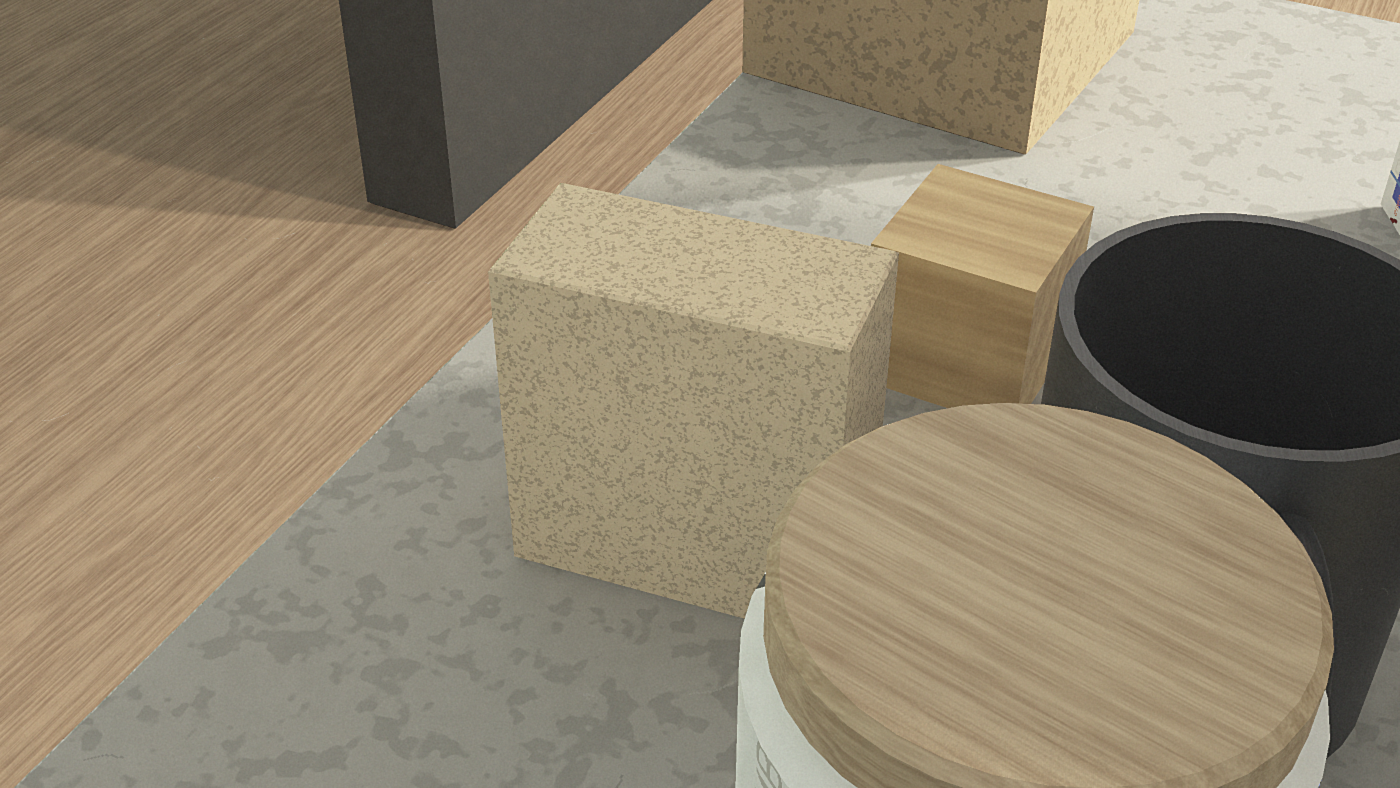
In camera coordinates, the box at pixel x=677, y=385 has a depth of 36.0 cm.
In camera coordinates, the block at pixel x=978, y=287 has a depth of 43.1 cm.
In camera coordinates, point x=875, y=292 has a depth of 35.4 cm.
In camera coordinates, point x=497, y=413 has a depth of 45.7 cm.
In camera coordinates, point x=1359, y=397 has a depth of 36.9 cm.
